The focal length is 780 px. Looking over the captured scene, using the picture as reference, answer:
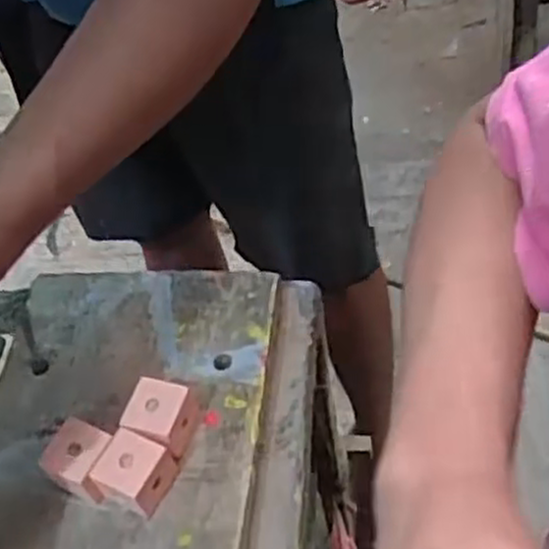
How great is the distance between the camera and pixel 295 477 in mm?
462

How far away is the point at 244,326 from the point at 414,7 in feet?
5.19

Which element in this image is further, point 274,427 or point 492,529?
point 274,427

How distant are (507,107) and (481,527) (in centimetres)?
20.7

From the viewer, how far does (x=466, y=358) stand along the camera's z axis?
31.9 centimetres

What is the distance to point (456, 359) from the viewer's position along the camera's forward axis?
31.9 centimetres

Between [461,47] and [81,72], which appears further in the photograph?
[461,47]

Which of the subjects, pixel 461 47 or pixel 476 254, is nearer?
pixel 476 254

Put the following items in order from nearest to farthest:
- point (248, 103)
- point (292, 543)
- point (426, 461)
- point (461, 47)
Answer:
point (426, 461) → point (292, 543) → point (248, 103) → point (461, 47)

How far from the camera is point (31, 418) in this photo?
490mm

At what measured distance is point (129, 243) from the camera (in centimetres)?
84.0

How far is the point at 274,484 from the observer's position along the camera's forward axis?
45.6 centimetres

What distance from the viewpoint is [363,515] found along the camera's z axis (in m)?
0.99

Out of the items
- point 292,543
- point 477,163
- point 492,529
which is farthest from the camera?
point 292,543

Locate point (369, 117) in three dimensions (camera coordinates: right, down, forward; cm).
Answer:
(19.8, -32.6, 158.6)

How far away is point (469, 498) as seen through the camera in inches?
10.51

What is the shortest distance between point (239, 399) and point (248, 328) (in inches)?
1.96

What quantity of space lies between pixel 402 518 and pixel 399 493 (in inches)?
0.46

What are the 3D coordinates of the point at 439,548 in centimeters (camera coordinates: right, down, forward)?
(5.2, 8.6, 24.8)

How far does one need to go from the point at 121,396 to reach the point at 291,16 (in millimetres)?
310

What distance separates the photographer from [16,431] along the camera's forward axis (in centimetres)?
48.7

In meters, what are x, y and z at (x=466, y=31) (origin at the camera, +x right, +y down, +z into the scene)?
(0.457, -0.576, 1.793)

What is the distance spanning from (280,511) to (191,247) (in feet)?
1.72
